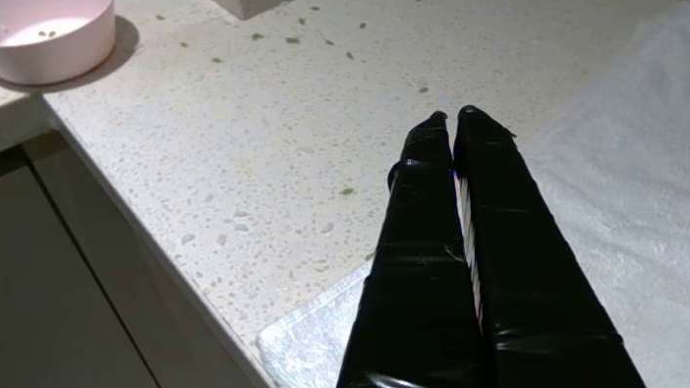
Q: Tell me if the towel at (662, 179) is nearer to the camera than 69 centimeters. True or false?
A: True
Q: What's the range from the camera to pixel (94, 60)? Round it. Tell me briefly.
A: From the lens, pixel (94, 60) is about 51 centimeters away.
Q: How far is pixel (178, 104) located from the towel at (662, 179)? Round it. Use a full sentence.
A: In the real scene, pixel (178, 104) and the towel at (662, 179) are separated by 35 centimeters, point to point.
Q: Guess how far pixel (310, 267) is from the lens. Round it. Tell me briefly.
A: The camera depth at pixel (310, 267) is 37 centimeters.
